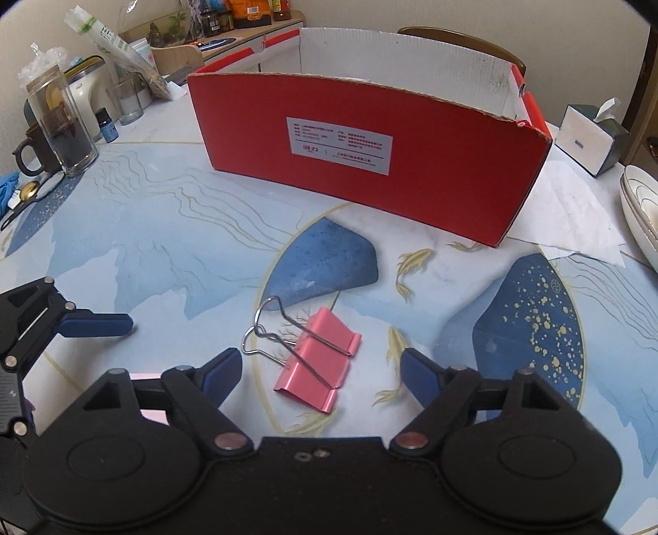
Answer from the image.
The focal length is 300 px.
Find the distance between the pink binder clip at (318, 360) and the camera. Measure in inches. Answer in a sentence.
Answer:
Its depth is about 6.3 inches.
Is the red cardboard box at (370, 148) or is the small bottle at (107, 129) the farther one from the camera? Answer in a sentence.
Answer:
The small bottle lies farther out.
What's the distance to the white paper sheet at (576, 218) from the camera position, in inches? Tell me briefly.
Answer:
Roughly 9.3 inches from the viewpoint.
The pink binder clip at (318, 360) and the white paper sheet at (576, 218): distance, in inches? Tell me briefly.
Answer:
Around 11.9 inches, point to point.
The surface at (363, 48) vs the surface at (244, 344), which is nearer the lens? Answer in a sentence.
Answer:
The surface at (244, 344) is in front.
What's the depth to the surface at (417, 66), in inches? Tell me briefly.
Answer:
11.5 inches or so.
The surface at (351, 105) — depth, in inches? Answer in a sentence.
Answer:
It's roughly 6.9 inches from the lens.
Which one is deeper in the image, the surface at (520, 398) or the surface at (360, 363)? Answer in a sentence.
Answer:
The surface at (360, 363) is the more distant one.
